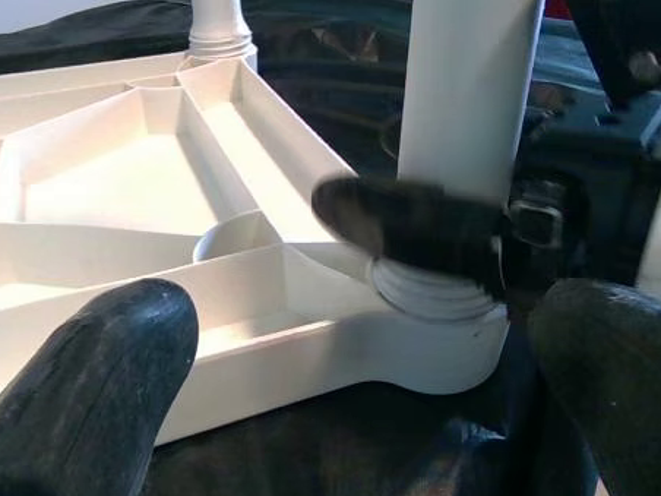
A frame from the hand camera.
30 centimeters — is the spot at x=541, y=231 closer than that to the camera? Yes.
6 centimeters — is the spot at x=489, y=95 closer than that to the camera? No.
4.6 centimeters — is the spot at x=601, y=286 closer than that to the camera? No.
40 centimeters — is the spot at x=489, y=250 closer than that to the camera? Yes.
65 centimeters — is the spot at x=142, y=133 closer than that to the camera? Yes.
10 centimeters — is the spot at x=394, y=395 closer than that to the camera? No.
